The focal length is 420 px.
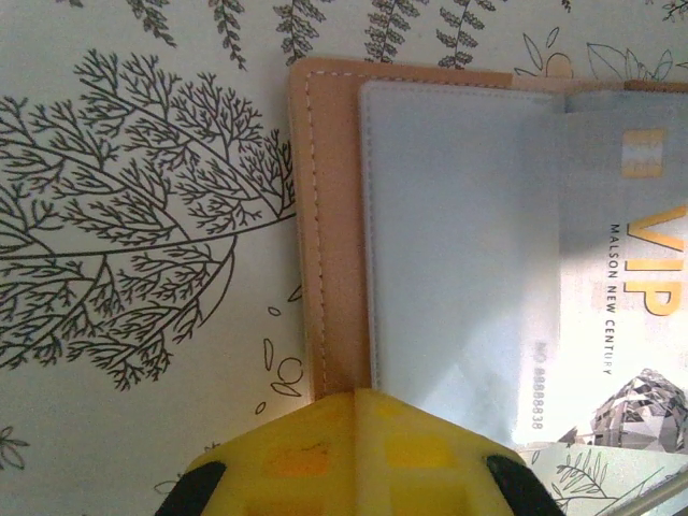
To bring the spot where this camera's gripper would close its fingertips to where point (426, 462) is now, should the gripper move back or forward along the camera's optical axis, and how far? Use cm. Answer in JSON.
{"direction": "back", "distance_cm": 2.1}

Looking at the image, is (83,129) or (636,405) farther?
(636,405)

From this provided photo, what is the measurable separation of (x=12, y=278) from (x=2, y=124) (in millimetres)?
25

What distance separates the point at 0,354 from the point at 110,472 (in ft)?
0.096

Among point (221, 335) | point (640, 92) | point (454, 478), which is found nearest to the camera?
point (454, 478)

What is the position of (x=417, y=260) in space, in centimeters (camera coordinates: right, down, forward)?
(1.6, 0.0, 9.3)

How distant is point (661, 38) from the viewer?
0.427 feet

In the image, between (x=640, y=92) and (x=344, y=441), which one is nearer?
(x=344, y=441)

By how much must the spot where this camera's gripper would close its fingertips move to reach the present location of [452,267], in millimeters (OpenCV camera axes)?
(22, -32, 3)

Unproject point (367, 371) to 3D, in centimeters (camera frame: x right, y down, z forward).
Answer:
(0.4, 2.5, 9.3)

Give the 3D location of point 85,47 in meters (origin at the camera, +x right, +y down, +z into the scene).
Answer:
(-0.044, -0.036, 0.070)

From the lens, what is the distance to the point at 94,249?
74 mm

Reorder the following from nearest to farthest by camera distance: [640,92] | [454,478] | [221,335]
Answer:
[454,478]
[221,335]
[640,92]

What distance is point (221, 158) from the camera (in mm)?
81

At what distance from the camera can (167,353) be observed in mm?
81

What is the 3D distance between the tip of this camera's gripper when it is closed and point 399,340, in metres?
0.019

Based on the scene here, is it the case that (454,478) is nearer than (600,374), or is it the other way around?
(454,478)

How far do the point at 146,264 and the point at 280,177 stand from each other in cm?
3.1

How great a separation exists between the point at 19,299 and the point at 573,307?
12.1 centimetres

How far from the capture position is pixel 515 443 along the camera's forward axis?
0.369ft

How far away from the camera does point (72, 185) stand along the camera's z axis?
0.235ft

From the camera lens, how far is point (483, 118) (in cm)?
9.6

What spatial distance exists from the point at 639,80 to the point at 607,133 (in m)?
0.045

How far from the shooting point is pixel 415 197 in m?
0.091

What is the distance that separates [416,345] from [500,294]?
0.084 ft

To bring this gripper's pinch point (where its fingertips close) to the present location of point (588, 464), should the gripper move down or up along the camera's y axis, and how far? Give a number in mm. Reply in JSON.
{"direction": "down", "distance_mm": 34}

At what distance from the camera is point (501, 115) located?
0.320 ft
